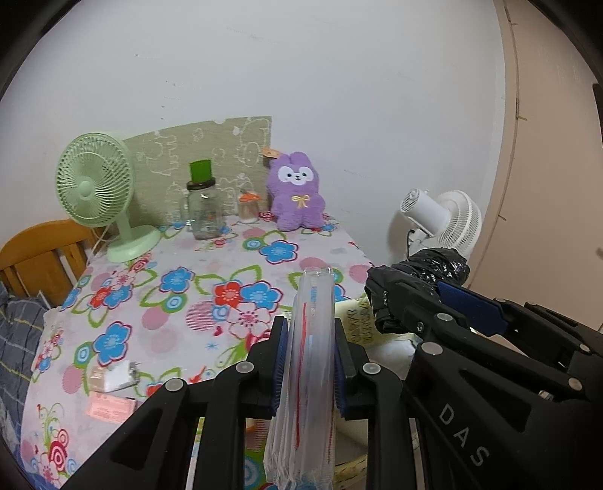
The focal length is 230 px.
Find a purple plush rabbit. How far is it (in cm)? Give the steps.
Location: (296, 192)
Edge pixels: (270, 196), (319, 188)
Apparent size = √((319 - 270)² + (196 - 188)²) = 50 px
Actual size ≈ 12.5 cm
Depth = focal length · actual size / apparent size = 230 · 12.5 / 50 = 57.5 cm
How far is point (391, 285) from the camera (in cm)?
12.5
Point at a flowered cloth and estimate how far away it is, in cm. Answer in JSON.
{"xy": [189, 294], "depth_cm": 36.8}
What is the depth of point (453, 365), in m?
0.050
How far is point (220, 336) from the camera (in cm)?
30.1
